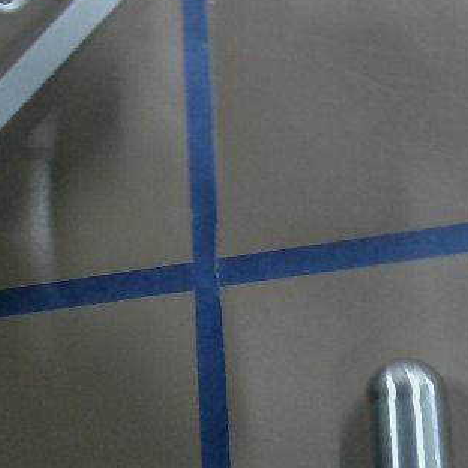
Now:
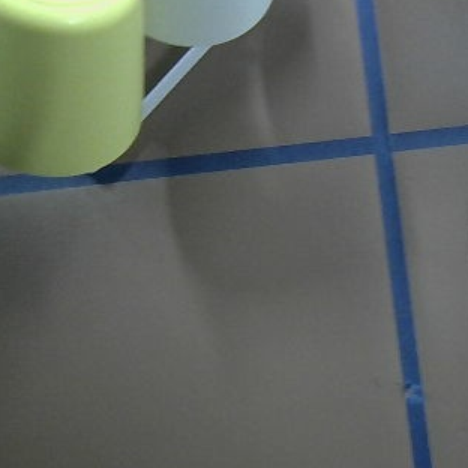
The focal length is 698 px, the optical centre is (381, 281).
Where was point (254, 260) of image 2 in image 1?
[7, 457]
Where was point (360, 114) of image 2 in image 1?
[178, 231]
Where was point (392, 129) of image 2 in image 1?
[222, 251]
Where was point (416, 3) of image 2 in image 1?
[268, 63]
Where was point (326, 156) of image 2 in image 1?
[123, 296]
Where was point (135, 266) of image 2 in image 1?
out of view
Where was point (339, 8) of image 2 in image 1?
[160, 79]
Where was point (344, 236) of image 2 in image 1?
[139, 422]
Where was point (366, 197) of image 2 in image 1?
[177, 359]
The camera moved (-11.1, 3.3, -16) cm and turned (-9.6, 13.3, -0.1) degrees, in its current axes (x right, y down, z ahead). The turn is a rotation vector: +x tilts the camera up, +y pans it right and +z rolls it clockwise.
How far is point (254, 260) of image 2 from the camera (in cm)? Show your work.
In image 1: (7, 457)
Lens distortion: small
Without the rotation = (7, 457) rotated by (9.6, -13.3, 0.1) degrees = (-220, 355)
Shift in x = -220 - 254 = -474 px
Pixels from centre = -220 - 381 = -601 px
Depth = (focal length · move right - pixels from centre · move ahead) / shift = (698 · (-11.1) - (-601) · (-16)) / (-474) = (-7747.8 - 9616) / (-474) = -17363.8 / (-474) = 36.6 cm
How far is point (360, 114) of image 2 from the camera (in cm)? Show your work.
In image 1: (178, 231)
Lens distortion: small
Without the rotation = (178, 231) rotated by (9.6, -13.3, 0.1) degrees = (-23, 98)
Shift in x = -23 - 360 = -383 px
Pixels from centre = -23 - 381 = -404 px
Depth = (focal length · move right - pixels from centre · move ahead) / shift = (698 · (-11.1) - (-404) · (-16)) / (-383) = (-7747.8 - 6464) / (-383) = -14211.8 / (-383) = 37.1 cm
